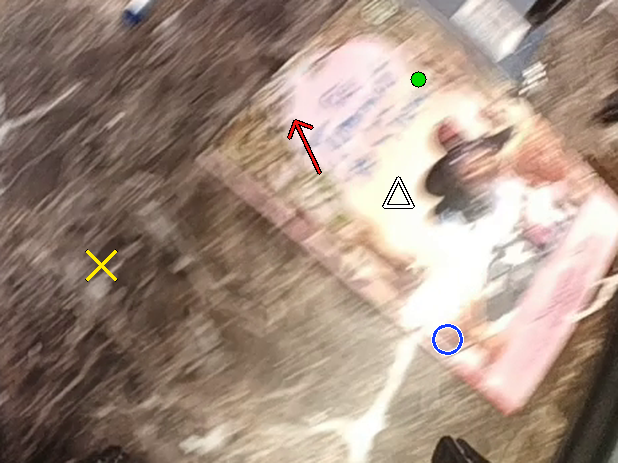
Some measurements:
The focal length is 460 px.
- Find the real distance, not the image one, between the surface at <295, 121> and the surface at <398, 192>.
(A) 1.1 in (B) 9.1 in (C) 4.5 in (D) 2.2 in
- D
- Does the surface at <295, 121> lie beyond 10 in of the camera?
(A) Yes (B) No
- B
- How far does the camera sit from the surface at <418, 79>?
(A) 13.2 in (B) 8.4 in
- B
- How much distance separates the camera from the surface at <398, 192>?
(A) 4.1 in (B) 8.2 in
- B
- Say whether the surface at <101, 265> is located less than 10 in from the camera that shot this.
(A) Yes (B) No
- A
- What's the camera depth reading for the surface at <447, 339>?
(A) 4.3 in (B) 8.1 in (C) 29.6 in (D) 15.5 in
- B
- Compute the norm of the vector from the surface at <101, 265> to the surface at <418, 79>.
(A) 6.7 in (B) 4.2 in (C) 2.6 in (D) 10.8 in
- A
